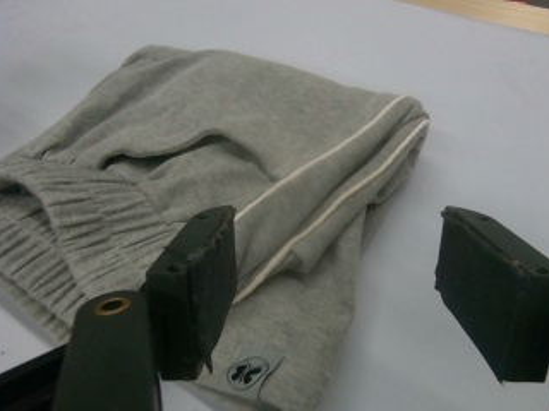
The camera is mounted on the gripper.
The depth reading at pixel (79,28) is 36.7 centimeters.
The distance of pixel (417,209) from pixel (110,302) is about 17.4 centimeters.
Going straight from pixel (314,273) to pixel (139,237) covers 8.0 centimeters.
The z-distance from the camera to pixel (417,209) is 20.4 centimeters.
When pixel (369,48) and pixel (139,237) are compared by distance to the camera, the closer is pixel (139,237).
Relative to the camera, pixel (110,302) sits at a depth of 6.9 centimeters.
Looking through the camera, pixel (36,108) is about 30.2 centimeters away.
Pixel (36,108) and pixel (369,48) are 26.5 centimeters apart.
